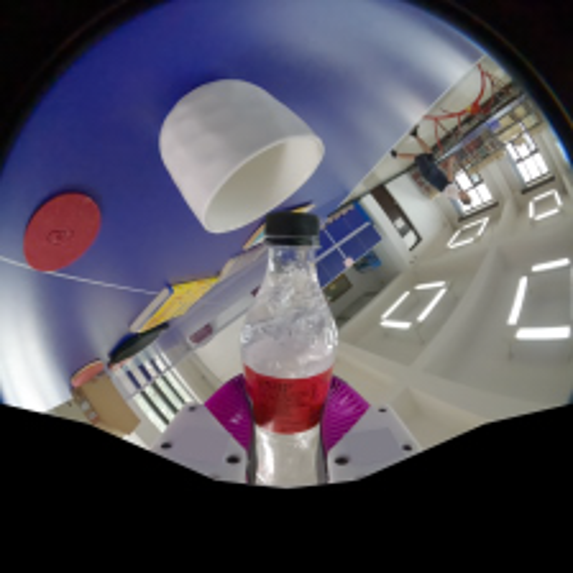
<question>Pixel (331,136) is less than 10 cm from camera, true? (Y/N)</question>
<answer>N</answer>
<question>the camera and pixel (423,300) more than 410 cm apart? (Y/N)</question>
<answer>Y</answer>
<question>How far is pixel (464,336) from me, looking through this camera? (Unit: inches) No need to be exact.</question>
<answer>113 in</answer>
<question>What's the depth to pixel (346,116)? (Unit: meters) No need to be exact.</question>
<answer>0.26 m</answer>
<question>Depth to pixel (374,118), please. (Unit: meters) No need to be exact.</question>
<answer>0.31 m</answer>
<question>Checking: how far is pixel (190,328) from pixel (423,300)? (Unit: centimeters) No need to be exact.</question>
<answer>672 cm</answer>
